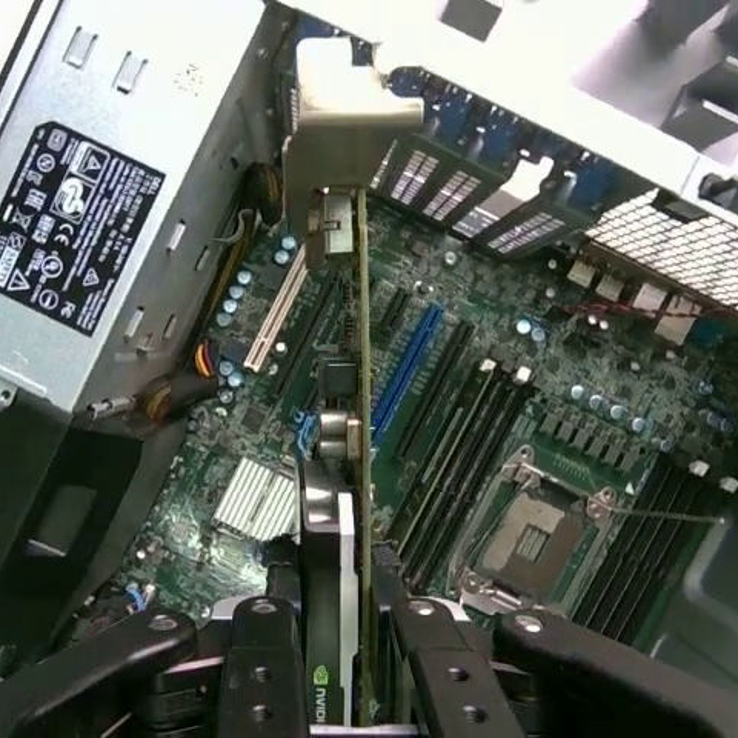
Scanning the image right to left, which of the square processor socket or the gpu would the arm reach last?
the gpu

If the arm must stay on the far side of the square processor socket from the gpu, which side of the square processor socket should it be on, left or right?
right

